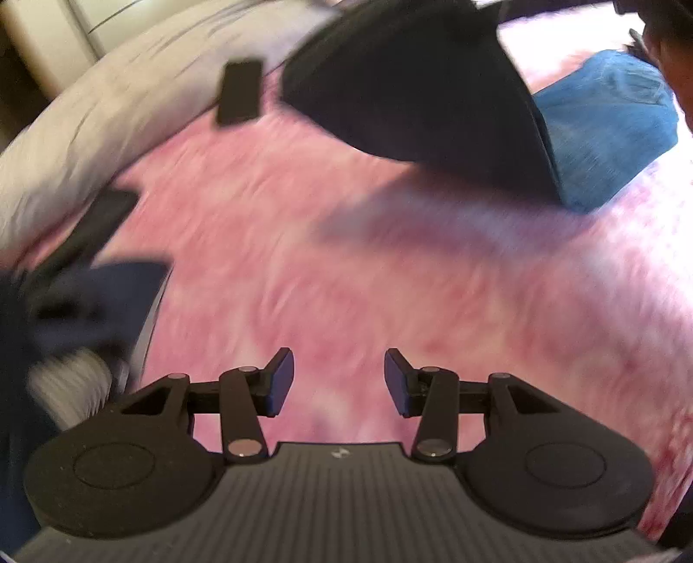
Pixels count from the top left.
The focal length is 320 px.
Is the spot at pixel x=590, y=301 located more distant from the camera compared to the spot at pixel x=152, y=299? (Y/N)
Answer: N
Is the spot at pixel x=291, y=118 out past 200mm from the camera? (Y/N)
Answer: Y
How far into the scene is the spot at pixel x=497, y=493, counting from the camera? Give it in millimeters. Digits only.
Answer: 47
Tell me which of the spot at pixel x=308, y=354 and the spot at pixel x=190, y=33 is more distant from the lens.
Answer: spot at pixel x=190, y=33
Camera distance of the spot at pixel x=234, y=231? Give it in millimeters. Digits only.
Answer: 319
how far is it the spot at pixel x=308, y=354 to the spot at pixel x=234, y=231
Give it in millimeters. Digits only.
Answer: 158
